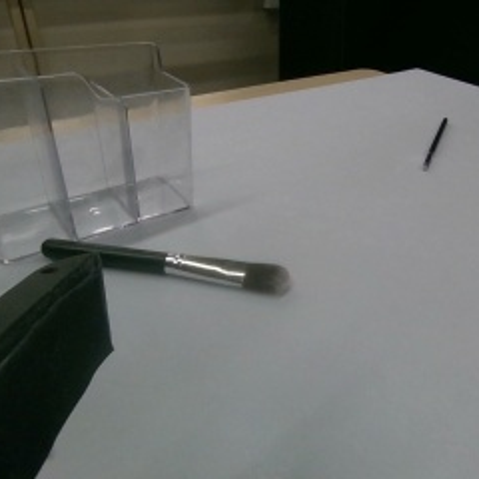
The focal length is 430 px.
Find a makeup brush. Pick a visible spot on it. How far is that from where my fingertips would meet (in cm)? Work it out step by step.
Where the fingertips would meet: pixel (309, 264), depth ≈ 11.2 cm
Makeup brush: pixel (256, 276), depth ≈ 23.9 cm
Forward = object depth - fingertip depth = 23.9 - 11.2 = 12.7 cm
Right of the fingertips ≈ -1.7 cm
Down from the fingertips ≈ 1.4 cm
Distance = sqrt(forward^2 + right^2 + down^2) = sqrt(12.7^2 + (-1.7)^2 + 1.4^2) = 12.9 cm
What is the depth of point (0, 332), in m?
0.06
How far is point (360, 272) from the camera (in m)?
0.26
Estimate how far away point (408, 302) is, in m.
0.24
